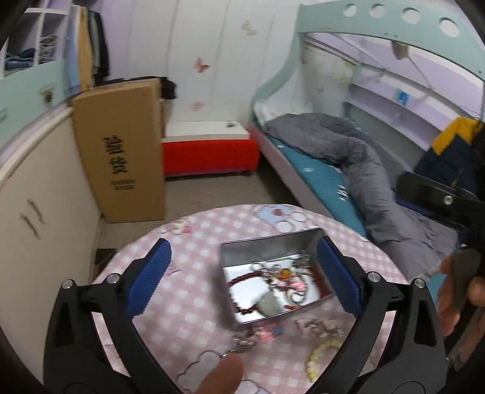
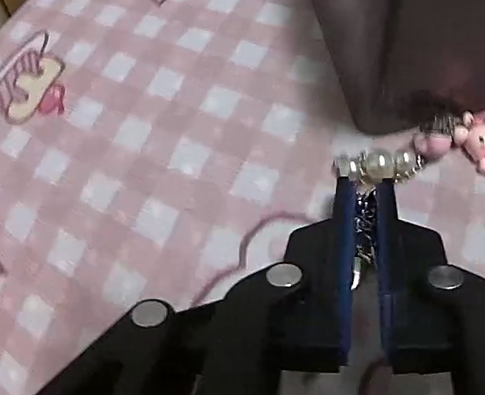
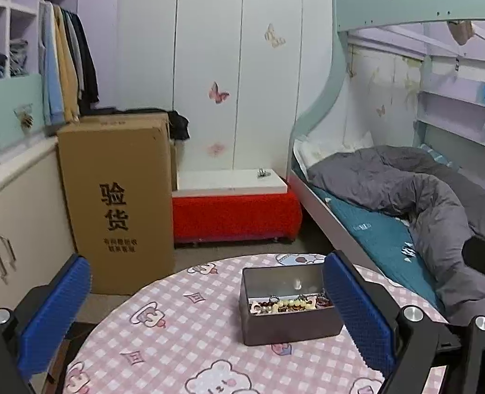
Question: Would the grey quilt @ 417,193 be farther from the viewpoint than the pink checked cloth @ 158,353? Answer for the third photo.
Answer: Yes

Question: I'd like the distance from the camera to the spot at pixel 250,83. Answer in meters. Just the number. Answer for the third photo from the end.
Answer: 1.44

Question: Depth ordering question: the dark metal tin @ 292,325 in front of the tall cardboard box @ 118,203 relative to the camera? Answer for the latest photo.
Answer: Yes

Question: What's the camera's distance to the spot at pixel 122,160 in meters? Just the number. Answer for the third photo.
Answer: 1.03

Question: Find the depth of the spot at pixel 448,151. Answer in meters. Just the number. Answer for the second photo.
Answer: 0.13

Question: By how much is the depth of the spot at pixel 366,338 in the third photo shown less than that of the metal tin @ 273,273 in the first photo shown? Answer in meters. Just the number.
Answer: 0.17

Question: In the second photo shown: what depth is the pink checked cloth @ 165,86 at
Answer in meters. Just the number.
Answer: 0.16

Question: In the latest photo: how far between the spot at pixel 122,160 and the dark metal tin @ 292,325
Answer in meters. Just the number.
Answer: 0.91

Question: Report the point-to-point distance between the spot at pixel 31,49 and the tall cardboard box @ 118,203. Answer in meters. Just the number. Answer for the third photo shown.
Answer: 0.78

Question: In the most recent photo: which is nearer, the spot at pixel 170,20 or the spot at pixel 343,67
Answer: spot at pixel 170,20

